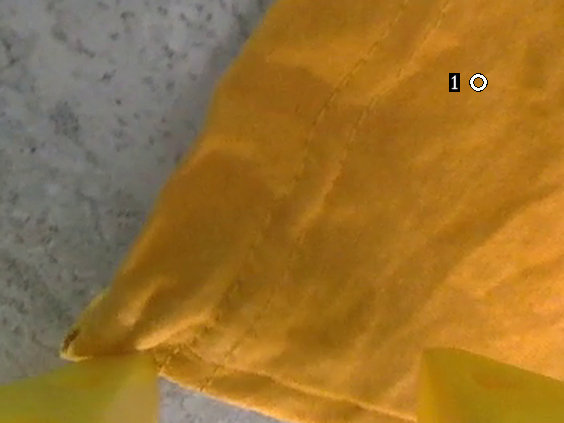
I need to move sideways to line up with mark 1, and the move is 3 cm right.
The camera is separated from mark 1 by 9 cm.
